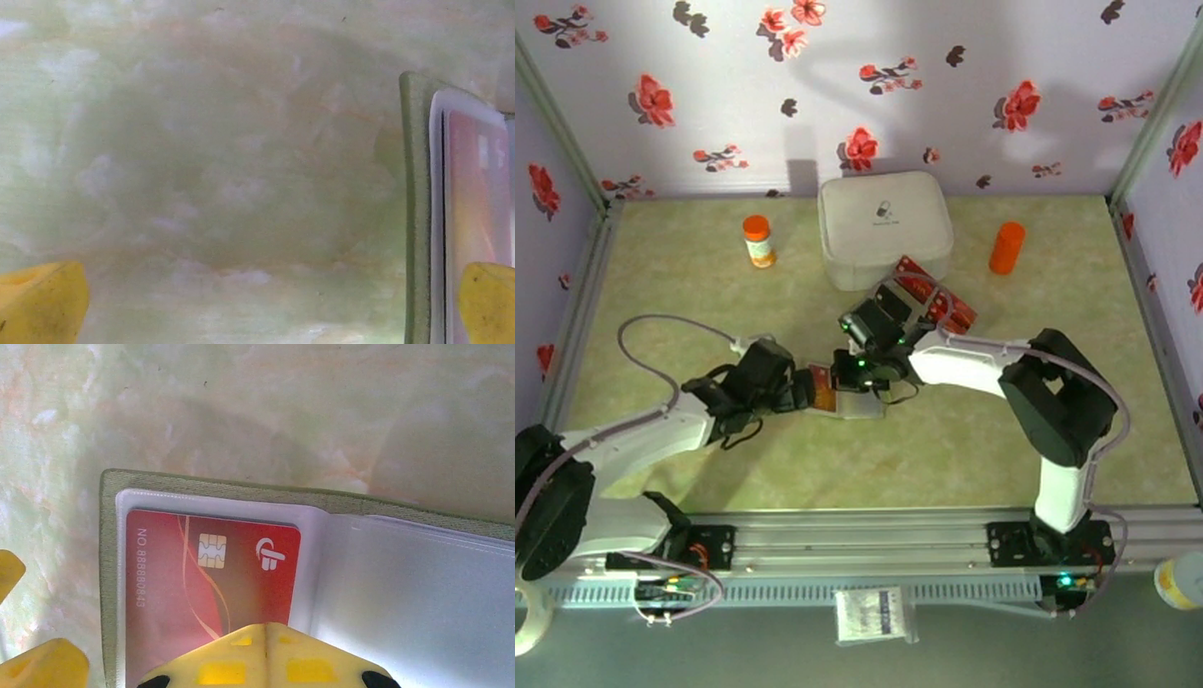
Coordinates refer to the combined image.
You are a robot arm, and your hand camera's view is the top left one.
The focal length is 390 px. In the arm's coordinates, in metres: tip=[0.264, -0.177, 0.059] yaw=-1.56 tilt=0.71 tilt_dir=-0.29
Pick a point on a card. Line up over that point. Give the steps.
Card: pixel (475, 215)
Going straight down, the gripper lands at: (240, 238)
Offset right in the image ≈ 0.073 m
Offset up in the image ≈ 0.009 m
Image right, in the arm's axes = (cos(yaw), sin(yaw)) = (cos(-1.56), sin(-1.56)) = (0.011, -1.000)
Image up, in the arm's axes = (-sin(yaw), cos(yaw)) = (1.000, 0.011)
Move = offset right · image right + offset up · image up = 0.073 · (0.011, -1.000) + 0.009 · (1.000, 0.011) = (0.010, -0.073) m
Goal = tip + move = (0.264, -0.177) + (0.010, -0.073) = (0.274, -0.250) m
Length of the move = √(0.010² + (-0.073)²) = 0.074 m
Lined up before the move (within 0.02 m)? 0.074 ≥ 0.02, so no
